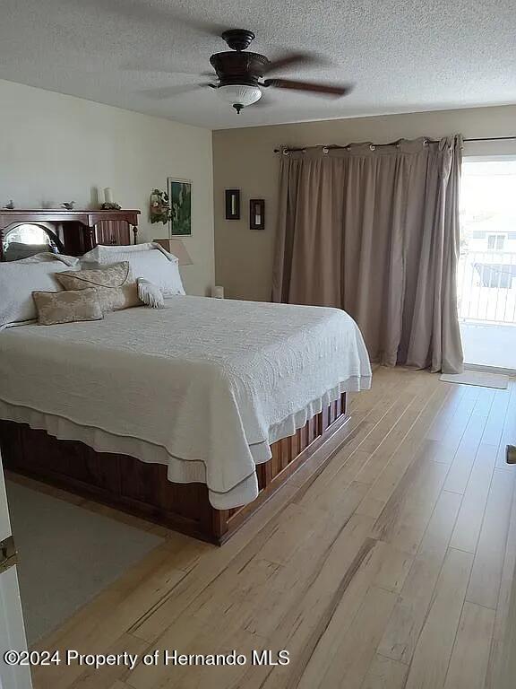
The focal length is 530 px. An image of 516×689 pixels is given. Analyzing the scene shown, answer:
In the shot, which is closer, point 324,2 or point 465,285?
point 324,2

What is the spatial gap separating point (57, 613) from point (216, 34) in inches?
109

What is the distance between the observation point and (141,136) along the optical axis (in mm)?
4984

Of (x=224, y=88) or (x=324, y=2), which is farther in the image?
(x=224, y=88)

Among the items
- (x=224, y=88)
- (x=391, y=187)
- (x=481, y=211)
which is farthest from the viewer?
(x=481, y=211)

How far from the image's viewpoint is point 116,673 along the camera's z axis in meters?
1.75

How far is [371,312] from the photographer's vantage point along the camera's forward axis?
5.33m

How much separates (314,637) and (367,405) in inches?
96.9

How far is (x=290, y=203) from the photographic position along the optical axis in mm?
5562

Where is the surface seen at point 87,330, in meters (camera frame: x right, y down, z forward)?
(-0.96, -0.08, 2.97)

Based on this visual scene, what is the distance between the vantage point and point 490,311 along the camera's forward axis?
6371mm

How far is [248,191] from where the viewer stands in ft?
19.2

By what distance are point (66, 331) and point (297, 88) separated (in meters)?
1.94

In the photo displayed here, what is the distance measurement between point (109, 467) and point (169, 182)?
350 cm

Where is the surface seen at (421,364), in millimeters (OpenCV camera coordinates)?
(1581, 195, 5102)

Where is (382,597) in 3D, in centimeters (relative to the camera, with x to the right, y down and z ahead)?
(49, 100, 209)

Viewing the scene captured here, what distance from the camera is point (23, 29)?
105 inches

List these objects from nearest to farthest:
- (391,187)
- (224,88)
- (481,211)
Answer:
1. (224,88)
2. (391,187)
3. (481,211)

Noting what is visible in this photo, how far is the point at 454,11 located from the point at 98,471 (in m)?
2.83

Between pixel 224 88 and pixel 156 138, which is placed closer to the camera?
pixel 224 88

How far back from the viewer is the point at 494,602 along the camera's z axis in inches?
81.0

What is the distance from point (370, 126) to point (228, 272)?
2191 mm

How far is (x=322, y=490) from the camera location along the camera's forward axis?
2.92 meters
